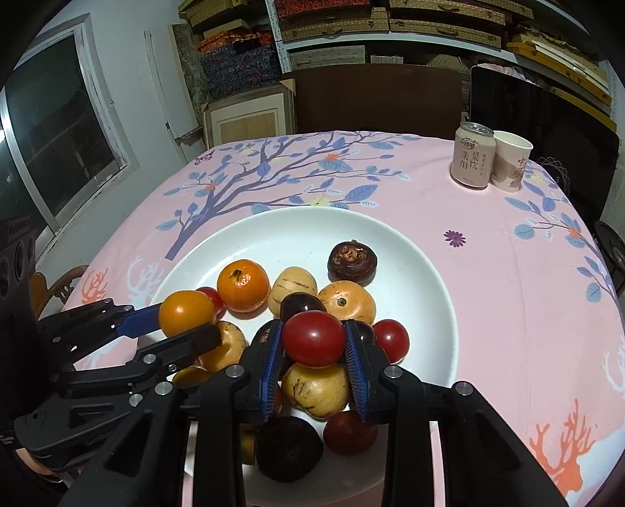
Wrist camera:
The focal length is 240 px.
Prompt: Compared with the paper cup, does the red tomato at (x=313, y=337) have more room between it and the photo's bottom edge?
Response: no

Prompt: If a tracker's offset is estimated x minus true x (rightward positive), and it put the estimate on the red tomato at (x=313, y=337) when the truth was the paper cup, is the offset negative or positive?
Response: negative

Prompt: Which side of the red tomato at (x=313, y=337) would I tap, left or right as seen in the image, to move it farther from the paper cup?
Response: right

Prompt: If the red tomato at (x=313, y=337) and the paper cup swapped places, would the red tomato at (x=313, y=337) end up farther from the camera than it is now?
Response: yes

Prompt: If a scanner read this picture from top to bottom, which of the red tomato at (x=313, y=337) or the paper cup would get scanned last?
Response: the red tomato

